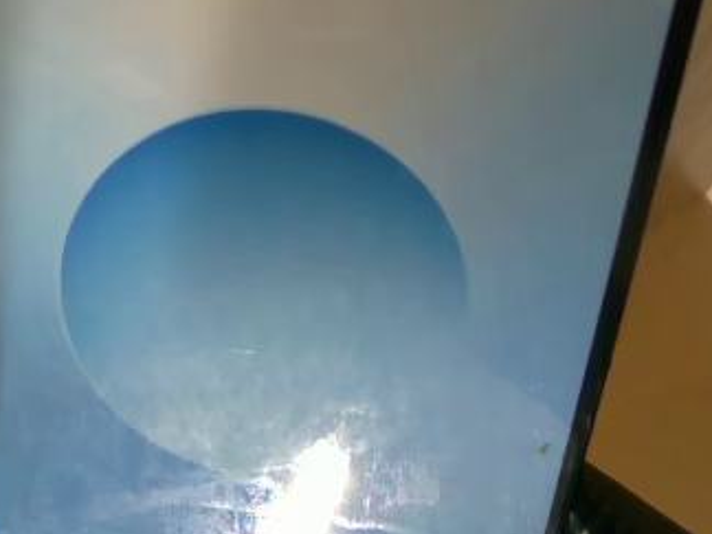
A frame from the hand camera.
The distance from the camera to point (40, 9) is 64 mm.
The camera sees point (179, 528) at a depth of 90 mm.
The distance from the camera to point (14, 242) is 73 mm.
